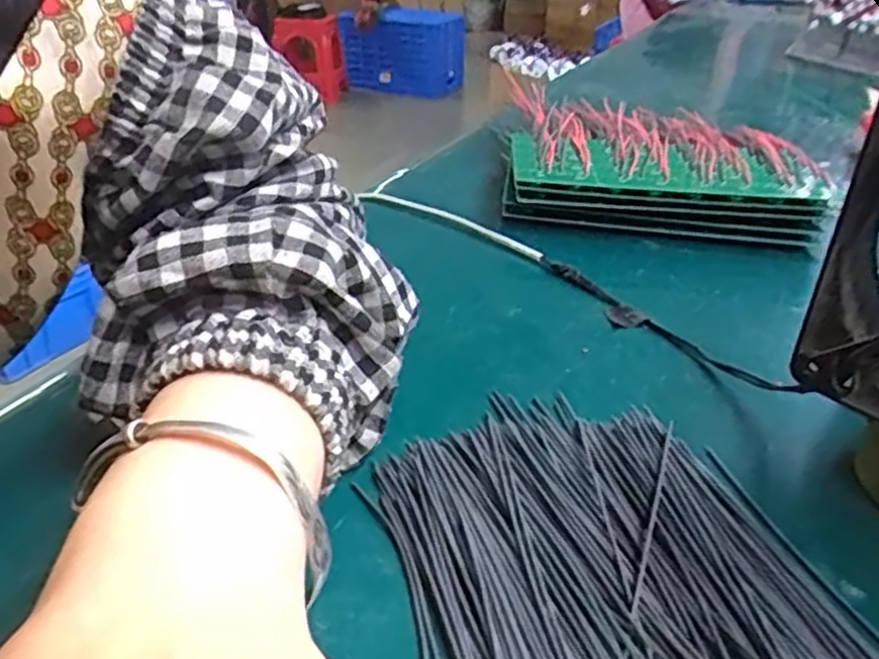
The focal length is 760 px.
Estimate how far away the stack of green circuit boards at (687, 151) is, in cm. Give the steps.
Edge pixels: (509, 146), (829, 205)
Physical size ≈ 22.3 cm
Apparent size = √((829 - 509)² + (205 - 146)²) = 325 px
Depth = focal length · physical size / apparent size = 760 · 22.3 / 325 = 52.1 cm
